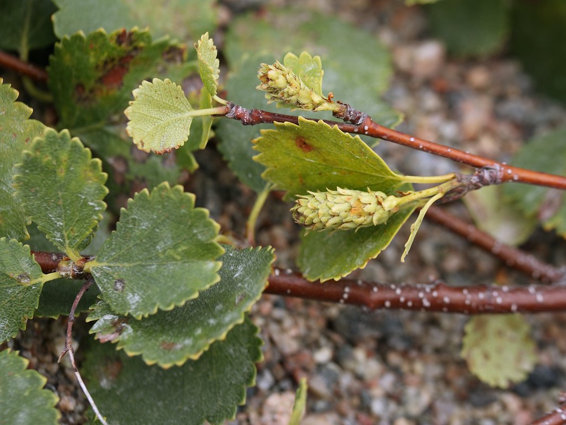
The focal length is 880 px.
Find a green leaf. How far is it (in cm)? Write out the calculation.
Pixel: (190, 316)
Opposite edges: (119, 348), (268, 273)
Span in pixels = sqrt((268 - 119)**2 + (348 - 273)**2) = 167 px
Actual span ~ 2.4 cm
Depth = focal length * actual span / span in pixels = 880 * 2.4 / 167 = 12.6 cm
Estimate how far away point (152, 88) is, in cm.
12.6
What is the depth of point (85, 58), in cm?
14.8
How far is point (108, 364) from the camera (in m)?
0.143
